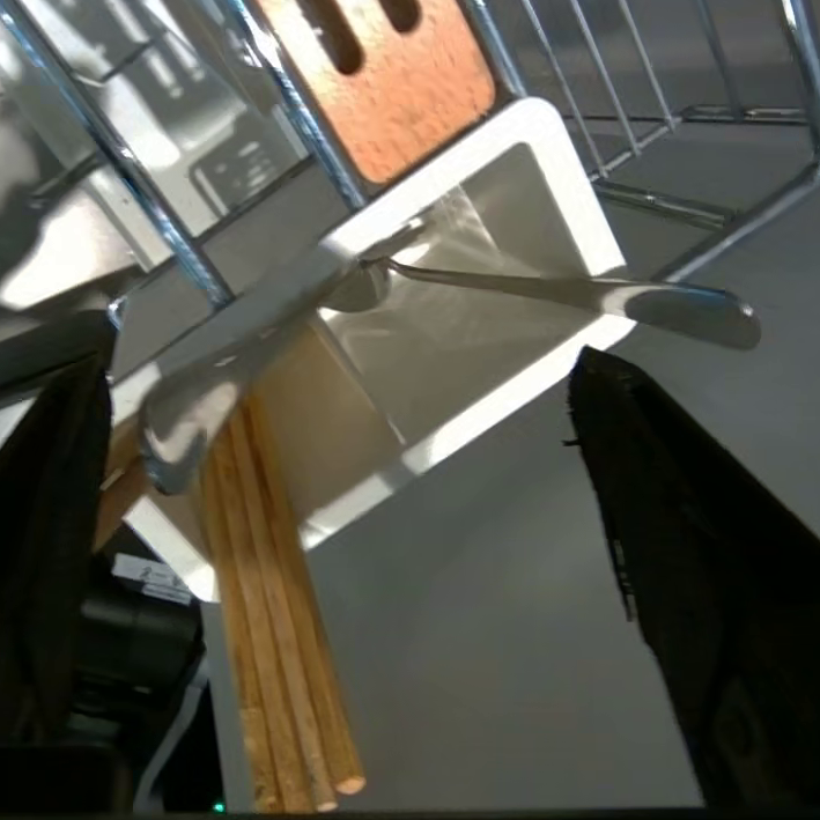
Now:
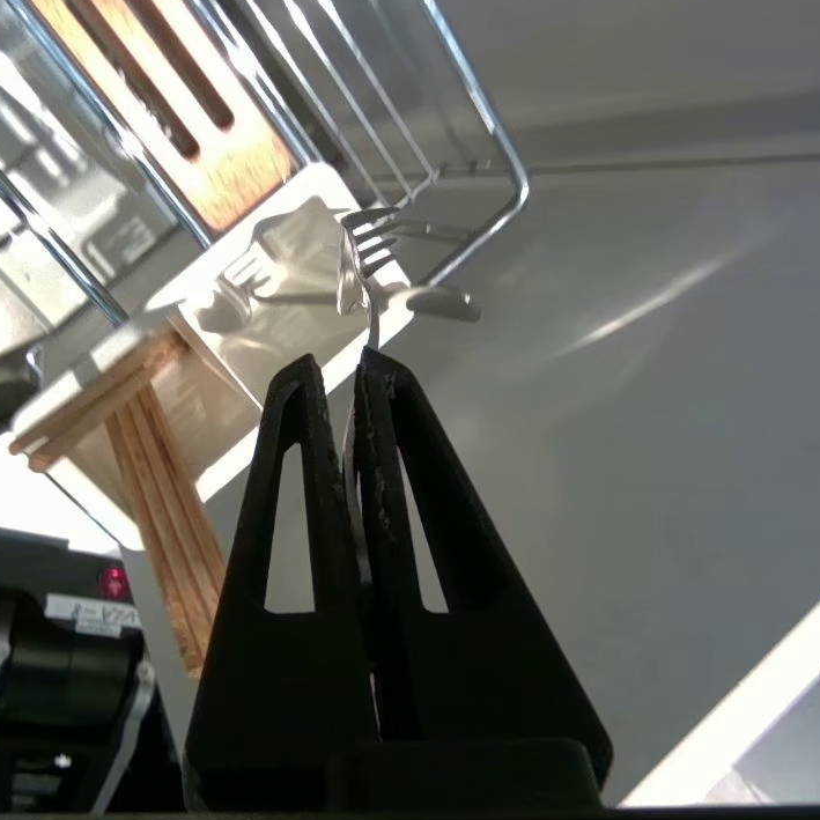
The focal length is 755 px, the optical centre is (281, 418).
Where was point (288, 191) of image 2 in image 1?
[486, 134]
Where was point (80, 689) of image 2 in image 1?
[143, 647]
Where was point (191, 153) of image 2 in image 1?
[351, 64]
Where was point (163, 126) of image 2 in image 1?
[313, 21]
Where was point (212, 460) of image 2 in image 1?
[324, 498]
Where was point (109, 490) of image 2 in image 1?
[186, 520]
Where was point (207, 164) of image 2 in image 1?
[372, 83]
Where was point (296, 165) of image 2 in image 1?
[502, 96]
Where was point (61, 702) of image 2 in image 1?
[123, 659]
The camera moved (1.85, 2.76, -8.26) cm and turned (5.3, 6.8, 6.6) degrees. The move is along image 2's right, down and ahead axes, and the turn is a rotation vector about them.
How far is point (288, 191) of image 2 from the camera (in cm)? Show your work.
In image 1: (486, 134)
Lens distortion: small
Without the rotation = (486, 134) rotated by (-5.3, -6.8, -6.6) degrees = (360, 201)
Parallax in x = 360 - 288 = 72 px
Pixels from centre = 360 - 281 = 79 px
Depth = (focal length * move right - pixels from centre * move ahead) / parallax = (755 * 1.85 - 79 * (-8.26)) / 72 = (1396.75 - (-652.54)) / 72 = 2049.29 / 72 = 28.5 cm
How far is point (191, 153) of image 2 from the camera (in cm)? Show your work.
In image 1: (351, 64)
Lens distortion: small
Without the rotation = (351, 64) rotated by (-5.3, -6.8, -6.6) degrees = (225, 146)
Parallax in x = 225 - 191 = 34 px
Pixels from centre = 225 - 281 = -56 px
Depth = (focal length * move right - pixels from centre * move ahead) / parallax = (755 * 1.85 - (-56) * (-8.26)) / 34 = (1396.75 - 462.56) / 34 = 934.19 / 34 = 27.5 cm
